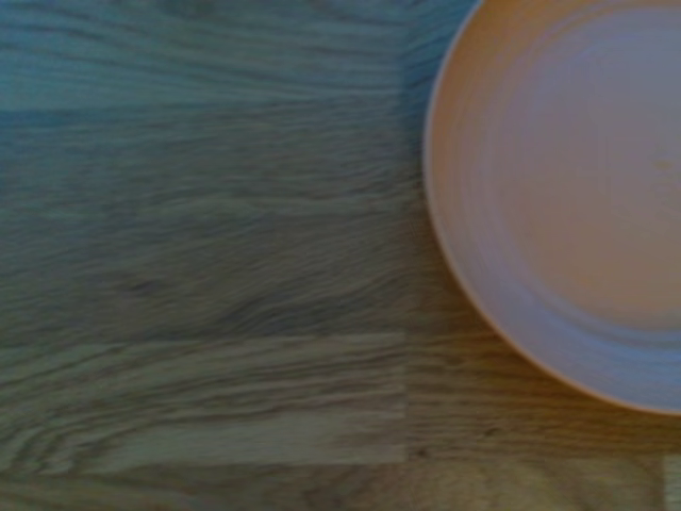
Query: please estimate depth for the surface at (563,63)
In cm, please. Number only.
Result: 28.4
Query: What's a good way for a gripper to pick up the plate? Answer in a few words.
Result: Grip it by the rim
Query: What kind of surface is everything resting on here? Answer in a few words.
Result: A wood-grain surface
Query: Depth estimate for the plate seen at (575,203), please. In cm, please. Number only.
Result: 27.5
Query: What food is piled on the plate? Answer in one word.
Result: Nothing
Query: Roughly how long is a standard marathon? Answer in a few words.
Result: About 42 kilometres
